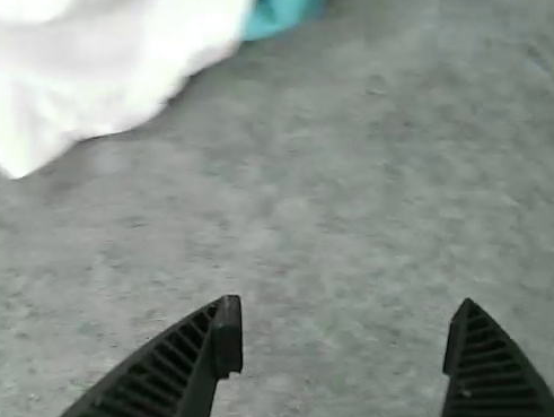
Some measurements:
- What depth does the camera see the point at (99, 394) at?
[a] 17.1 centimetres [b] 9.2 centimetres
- b
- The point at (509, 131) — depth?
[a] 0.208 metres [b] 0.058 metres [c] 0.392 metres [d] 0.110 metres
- a
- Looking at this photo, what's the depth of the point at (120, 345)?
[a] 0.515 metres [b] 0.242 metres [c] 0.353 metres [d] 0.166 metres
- b
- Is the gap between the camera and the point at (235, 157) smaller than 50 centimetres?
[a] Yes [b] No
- a
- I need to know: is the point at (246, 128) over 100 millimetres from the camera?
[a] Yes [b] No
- a
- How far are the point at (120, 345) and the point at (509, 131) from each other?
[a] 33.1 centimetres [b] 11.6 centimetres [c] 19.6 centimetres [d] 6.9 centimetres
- c
